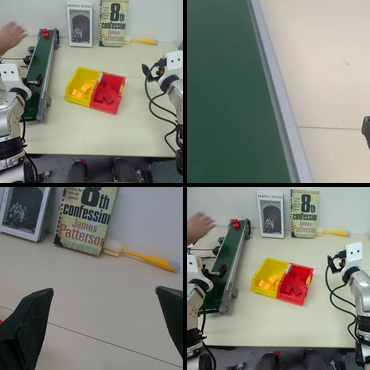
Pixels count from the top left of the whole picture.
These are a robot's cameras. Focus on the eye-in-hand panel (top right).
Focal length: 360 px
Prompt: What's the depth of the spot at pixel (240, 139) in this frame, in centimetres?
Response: I'd say 18.7 cm.

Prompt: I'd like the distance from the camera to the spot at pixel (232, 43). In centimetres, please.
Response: Looks like 25.9 cm.

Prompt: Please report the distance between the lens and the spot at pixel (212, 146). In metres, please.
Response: I'd estimate 0.182 m.

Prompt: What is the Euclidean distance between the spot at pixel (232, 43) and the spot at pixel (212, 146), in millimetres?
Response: ~99 mm

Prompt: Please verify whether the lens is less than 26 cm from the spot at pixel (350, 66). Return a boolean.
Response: false

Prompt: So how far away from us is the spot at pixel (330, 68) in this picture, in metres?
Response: The depth is 0.361 m.

